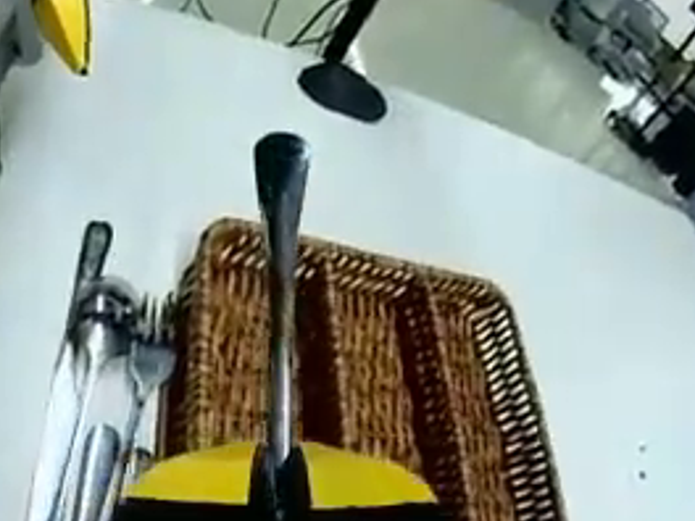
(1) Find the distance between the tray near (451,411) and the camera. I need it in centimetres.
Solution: 35.1 centimetres
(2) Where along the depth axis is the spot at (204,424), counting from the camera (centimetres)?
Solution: 25.9 centimetres
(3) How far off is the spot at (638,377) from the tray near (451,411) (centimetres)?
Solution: 35.6 centimetres
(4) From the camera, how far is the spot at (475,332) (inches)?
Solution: 18.2 inches
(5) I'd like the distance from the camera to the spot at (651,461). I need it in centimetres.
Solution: 50.5 centimetres
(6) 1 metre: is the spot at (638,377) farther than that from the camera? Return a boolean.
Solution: false
